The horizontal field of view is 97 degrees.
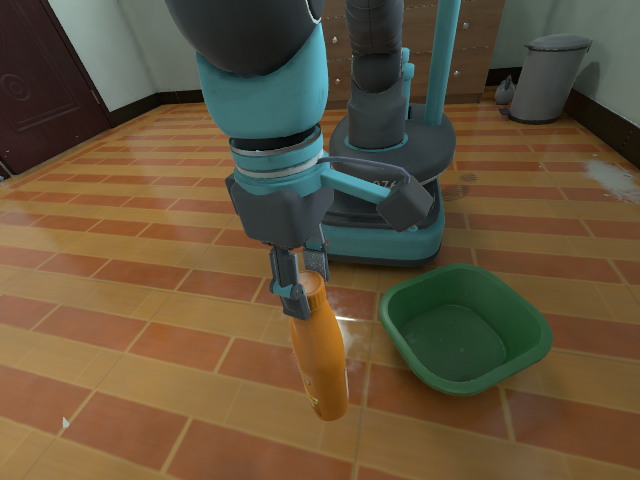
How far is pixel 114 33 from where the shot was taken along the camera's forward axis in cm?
237.9

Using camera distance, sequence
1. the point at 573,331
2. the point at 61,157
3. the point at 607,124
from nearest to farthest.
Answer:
the point at 573,331 < the point at 607,124 < the point at 61,157

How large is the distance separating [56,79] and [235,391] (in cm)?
258.1

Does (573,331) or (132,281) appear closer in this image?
(573,331)

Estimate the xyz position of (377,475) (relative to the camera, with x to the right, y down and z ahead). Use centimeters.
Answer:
(10.0, 41.0, 49.2)

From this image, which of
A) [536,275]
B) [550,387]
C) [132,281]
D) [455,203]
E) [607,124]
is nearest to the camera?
[550,387]

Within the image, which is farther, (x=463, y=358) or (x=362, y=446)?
(x=463, y=358)

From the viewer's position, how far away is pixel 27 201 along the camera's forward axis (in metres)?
1.49

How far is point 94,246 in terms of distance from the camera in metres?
1.11

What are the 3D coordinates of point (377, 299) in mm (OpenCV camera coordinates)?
(158, 163, 775)

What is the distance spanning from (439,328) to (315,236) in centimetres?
55.0

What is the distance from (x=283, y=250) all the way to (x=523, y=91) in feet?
6.16

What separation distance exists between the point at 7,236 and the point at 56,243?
30.6 cm

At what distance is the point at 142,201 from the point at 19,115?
1.26 metres

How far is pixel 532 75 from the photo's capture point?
1441mm

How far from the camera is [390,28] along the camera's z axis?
543 millimetres

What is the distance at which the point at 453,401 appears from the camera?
567 mm

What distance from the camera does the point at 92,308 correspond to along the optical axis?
2.827 feet

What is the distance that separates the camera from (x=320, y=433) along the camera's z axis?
54.9cm

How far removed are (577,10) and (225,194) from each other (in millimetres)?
2198

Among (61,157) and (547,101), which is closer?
(547,101)

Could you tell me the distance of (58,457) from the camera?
0.57m

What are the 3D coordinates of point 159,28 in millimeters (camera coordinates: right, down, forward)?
(-1390, -1832, 2447)
